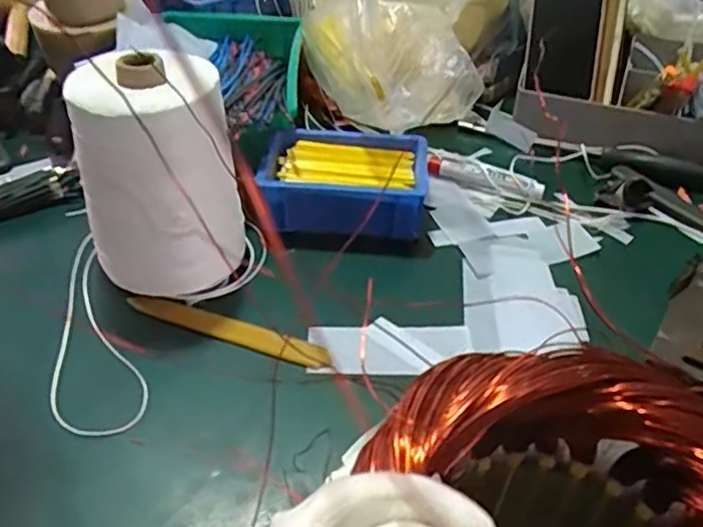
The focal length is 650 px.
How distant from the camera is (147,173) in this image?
451 mm

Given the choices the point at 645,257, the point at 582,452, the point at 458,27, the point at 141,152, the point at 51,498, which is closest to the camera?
the point at 582,452

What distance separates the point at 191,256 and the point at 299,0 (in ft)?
1.481

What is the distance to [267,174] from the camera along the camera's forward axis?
1.834ft

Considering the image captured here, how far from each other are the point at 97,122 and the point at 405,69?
297mm

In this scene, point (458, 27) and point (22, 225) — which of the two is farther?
point (458, 27)

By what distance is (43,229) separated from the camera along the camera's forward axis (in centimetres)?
57.3

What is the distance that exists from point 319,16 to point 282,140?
15.4 centimetres

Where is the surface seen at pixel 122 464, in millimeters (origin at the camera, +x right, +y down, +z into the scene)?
(-144, 126, 405)

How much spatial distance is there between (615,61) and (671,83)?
0.220 ft

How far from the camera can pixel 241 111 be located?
22.21 inches

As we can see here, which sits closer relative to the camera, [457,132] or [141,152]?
[141,152]

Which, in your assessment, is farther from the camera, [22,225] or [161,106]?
[22,225]

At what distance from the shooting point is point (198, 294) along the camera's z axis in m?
0.512

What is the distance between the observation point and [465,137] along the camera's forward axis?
2.298ft

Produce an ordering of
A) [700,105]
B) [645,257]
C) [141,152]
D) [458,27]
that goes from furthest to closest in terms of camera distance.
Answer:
[458,27]
[700,105]
[645,257]
[141,152]

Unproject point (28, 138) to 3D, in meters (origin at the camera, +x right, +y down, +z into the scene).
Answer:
(-0.342, -0.132, 0.682)

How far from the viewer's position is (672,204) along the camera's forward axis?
0.607 meters

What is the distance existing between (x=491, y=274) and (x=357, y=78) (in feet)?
0.810

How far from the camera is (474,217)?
59.6cm

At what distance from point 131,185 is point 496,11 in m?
0.492

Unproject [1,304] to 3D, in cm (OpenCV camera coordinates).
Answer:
(-26.8, 3.1, 49.4)

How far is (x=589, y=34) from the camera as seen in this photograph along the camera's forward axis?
0.660 m
